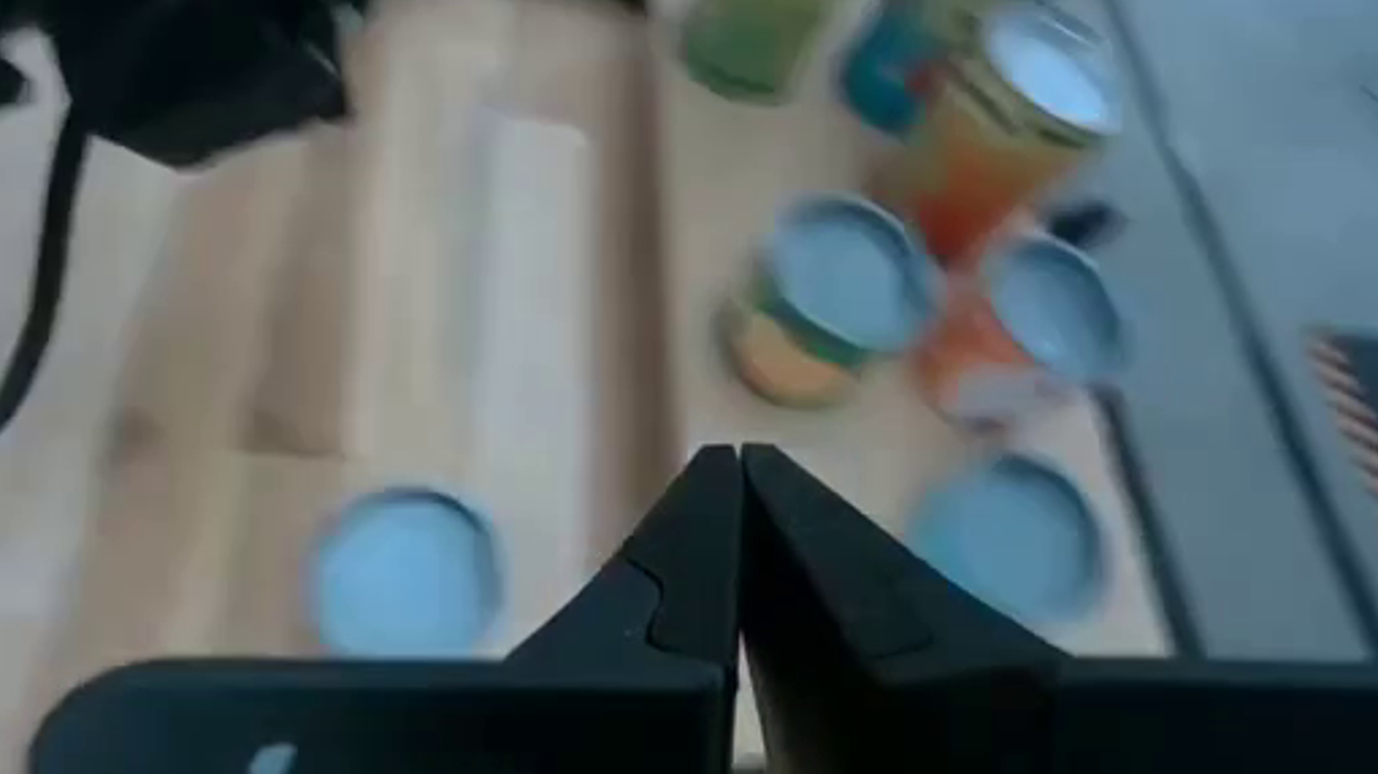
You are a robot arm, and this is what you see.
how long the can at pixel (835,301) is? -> Approximately 84 mm.
